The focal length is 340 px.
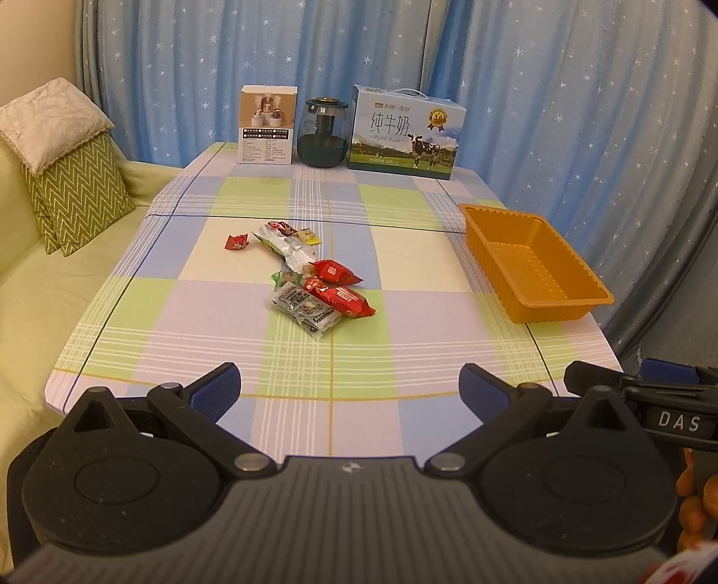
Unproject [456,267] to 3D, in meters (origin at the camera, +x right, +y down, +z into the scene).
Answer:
(0.176, -0.028, 0.539)

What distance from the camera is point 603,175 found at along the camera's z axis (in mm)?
885

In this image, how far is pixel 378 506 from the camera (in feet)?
0.16

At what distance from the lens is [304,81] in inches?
36.55

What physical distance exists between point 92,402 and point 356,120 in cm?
77.4

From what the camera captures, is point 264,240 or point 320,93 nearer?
point 264,240

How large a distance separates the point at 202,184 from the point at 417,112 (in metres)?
0.52

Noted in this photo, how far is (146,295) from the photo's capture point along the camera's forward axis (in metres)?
0.40

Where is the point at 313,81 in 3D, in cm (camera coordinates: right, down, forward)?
(-11.5, -63.9, 91.6)

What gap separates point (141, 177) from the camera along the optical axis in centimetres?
111.7

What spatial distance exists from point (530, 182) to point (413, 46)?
1.861 ft

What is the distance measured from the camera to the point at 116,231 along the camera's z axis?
1.02 meters

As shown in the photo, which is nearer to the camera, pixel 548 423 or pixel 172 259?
pixel 548 423

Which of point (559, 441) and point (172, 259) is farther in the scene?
point (172, 259)

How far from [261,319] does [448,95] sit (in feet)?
2.88

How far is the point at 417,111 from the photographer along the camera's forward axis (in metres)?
0.71

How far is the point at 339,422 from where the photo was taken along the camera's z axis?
0.31 m

